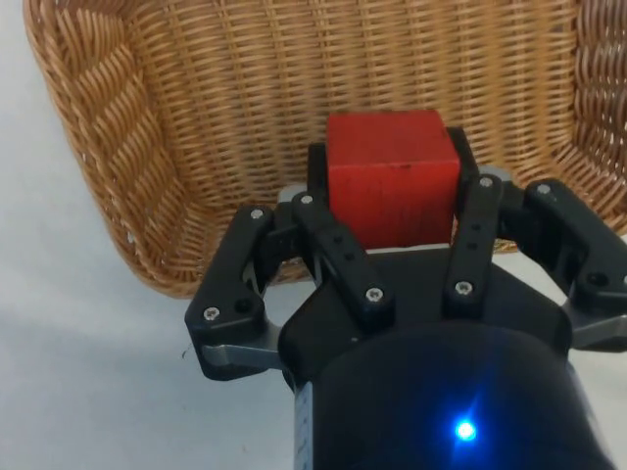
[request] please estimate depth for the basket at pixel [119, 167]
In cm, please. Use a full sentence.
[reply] The basket at pixel [119, 167] is at a depth of 32.3 cm.
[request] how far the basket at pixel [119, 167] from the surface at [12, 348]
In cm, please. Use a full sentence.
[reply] The straight-line distance between the basket at pixel [119, 167] and the surface at [12, 348] is 22.8 cm.
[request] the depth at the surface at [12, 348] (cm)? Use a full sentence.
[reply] The z-distance from the camera to the surface at [12, 348] is 46.6 cm.
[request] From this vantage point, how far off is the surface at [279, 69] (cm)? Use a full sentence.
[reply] By my estimate, the surface at [279, 69] is 33.4 cm from the camera.
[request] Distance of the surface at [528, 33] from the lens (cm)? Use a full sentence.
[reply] The surface at [528, 33] sits 32.4 cm from the camera.
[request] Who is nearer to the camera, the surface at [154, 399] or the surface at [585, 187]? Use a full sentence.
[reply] For the surface at [154, 399] versus the surface at [585, 187], closer to the camera is the surface at [585, 187].
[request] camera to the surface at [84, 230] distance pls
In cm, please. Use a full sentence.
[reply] Relative to the camera, the surface at [84, 230] sits at a depth of 40.7 cm.
